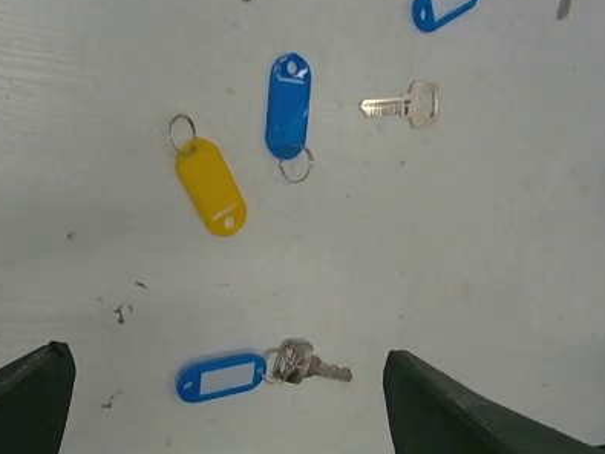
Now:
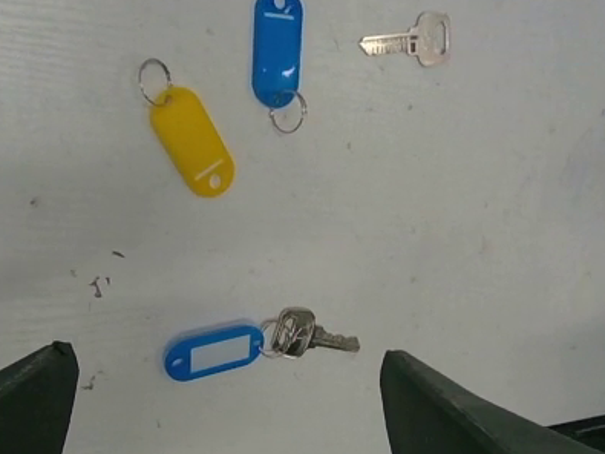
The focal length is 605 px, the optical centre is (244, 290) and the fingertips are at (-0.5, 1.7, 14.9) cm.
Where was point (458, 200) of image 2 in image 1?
[443, 246]
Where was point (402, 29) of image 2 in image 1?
[396, 95]
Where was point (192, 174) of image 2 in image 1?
[209, 215]
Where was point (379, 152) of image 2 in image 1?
[374, 201]
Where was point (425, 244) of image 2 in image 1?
[412, 285]
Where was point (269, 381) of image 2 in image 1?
[270, 406]
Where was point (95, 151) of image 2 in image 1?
[126, 192]
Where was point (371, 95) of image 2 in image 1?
[368, 151]
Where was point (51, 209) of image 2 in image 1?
[84, 242]
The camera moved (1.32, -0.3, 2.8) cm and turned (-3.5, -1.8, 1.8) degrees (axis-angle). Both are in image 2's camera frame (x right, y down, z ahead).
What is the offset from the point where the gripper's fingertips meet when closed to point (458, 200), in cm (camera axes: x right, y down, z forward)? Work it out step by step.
Match in image 1: (443, 246)
Lens distortion: small
Without the rotation = (443, 246) rotated by (3.5, 1.8, -1.8) degrees = (464, 201)
Disparity in x = 464 - 458 = 6 px, too small to triangulate
Depth: about 32.3 cm
Right of the camera = (x - centre x) * depth / focal length = (458 - 244) * 32.3 / 605 = 11.4 cm
Down from the camera = (y - centre y) * depth / focal length = (200 - 290) * 32.3 / 605 = -4.8 cm
From the fingertips = (right, down, depth) - fingertips = (11.4, -4.8, 32.3) - (-0.5, 1.7, 14.9) = (11.9, -6.5, 17.4) cm
Would the fingertips close on that exact spot? no
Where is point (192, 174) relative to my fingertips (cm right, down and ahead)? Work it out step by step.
Match in image 1: (209, 215)
Lens distortion: small
Without the rotation = (209, 215) rotated by (3.5, 1.8, -1.8) degrees = (225, 178)
Disparity in x = 225 - 192 = 33 px
Pixels from centre = 225 - 244 = -19 px
Depth = (focal length * move right - pixels from centre * move ahead) / disparity = (605 * 1.32 - (-19) * 2.8) / 33 = (798.6 - (-53.2)) / 33 = 851.8 / 33 = 25.8 cm
Right of the camera = (x - centre x) * depth / focal length = (192 - 244) * 25.8 / 605 = -2.2 cm
Down from the camera = (y - centre y) * depth / focal length = (174 - 290) * 25.8 / 605 = -4.9 cm
From the fingertips = (right, down, depth) - fingertips = (-2.2, -4.9, 25.8) - (-0.5, 1.7, 14.9) = (-1.7, -6.6, 10.9) cm
Would the fingertips close on that exact spot? no
